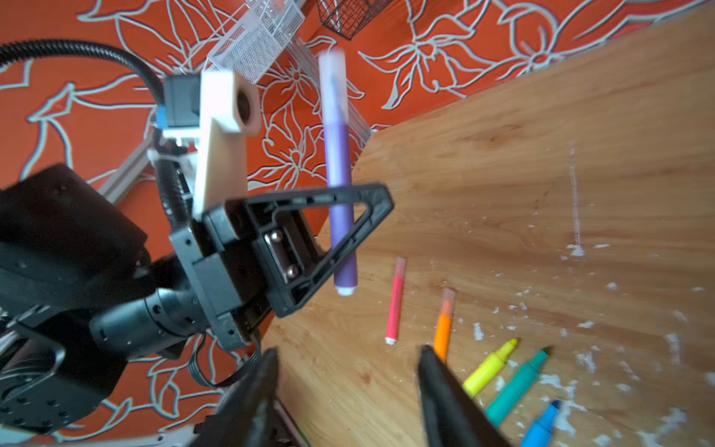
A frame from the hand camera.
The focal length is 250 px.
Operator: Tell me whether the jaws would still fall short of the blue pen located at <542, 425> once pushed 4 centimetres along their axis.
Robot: Yes
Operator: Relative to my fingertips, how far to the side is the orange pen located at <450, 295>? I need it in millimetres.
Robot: Right: 138 millimetres
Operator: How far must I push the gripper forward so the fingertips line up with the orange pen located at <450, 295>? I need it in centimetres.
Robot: Around 20.5 centimetres
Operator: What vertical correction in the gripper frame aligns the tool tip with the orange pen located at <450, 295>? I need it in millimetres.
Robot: Down: 157 millimetres
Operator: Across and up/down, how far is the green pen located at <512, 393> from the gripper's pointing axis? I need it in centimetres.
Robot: Right: 16.0 centimetres, down: 16.8 centimetres
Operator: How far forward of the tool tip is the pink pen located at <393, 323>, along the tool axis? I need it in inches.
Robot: Around 8.4 inches
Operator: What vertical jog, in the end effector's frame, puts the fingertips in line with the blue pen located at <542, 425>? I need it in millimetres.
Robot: Down: 165 millimetres
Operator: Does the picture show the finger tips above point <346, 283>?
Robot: No
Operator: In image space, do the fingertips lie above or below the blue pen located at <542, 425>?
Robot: Above
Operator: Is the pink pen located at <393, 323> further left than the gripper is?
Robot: No
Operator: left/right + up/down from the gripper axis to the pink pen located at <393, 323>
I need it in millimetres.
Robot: Right: 64 millimetres, down: 217 millimetres
